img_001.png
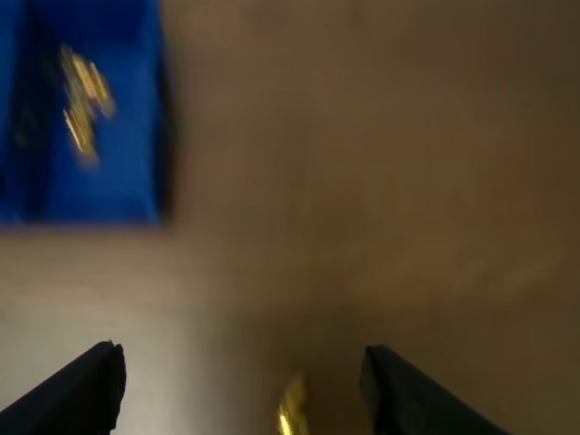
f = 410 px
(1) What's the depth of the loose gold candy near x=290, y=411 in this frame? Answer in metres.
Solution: 0.270
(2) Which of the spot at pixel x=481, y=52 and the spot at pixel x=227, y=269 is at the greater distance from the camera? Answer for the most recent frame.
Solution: spot at pixel x=481, y=52
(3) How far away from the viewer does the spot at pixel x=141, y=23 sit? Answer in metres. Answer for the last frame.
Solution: 0.308
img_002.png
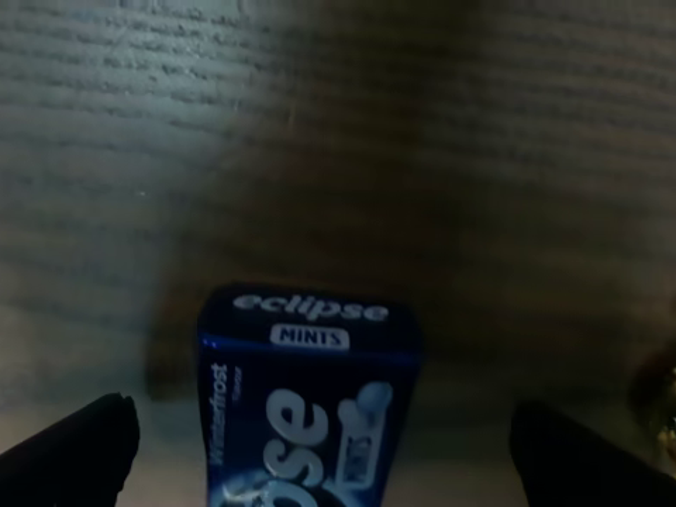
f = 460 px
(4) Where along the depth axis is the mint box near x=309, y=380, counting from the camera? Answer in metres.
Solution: 0.074
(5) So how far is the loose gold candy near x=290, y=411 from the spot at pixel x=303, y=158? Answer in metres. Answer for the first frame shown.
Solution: 0.188
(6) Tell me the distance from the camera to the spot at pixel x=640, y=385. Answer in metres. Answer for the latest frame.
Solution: 0.103
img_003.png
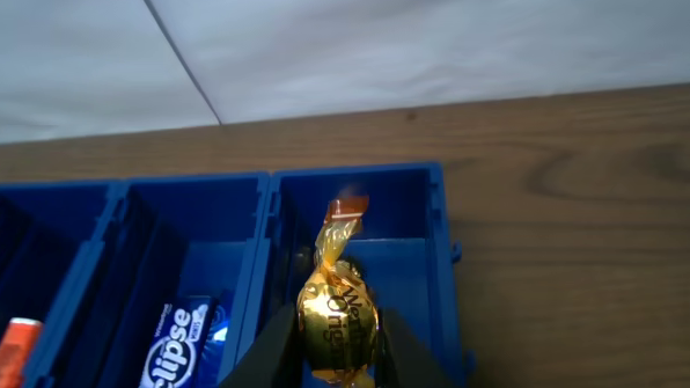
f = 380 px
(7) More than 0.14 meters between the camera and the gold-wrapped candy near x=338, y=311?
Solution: No
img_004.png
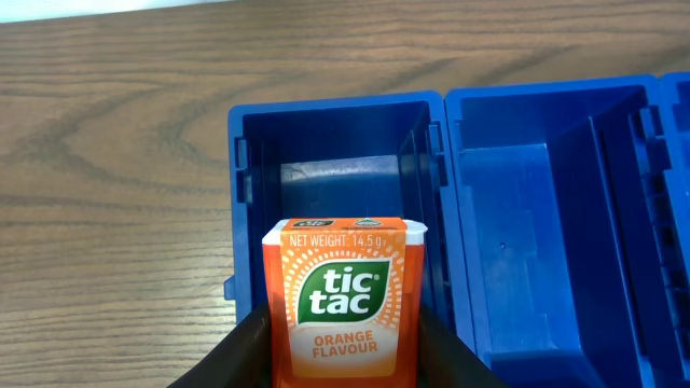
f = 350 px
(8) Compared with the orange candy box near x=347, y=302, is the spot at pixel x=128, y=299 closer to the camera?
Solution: No
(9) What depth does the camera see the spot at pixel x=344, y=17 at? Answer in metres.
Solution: 0.255
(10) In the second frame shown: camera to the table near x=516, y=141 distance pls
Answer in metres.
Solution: 0.085
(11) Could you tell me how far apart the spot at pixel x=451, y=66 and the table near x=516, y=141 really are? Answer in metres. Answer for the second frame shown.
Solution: 0.018
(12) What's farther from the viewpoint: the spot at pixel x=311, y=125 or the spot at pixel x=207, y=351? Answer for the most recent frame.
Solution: spot at pixel x=207, y=351
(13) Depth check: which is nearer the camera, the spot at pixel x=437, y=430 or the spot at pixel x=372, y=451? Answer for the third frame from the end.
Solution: spot at pixel x=372, y=451
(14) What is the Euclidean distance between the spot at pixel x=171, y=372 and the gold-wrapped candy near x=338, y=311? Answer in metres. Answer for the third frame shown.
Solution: 0.186
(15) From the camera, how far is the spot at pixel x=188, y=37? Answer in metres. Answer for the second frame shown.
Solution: 0.078
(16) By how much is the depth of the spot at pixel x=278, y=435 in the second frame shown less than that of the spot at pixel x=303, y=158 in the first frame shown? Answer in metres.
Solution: 0.262
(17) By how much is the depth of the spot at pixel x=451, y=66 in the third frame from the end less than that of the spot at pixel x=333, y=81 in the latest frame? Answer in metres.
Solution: 0.167
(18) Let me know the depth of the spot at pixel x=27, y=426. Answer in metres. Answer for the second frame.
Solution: 0.105
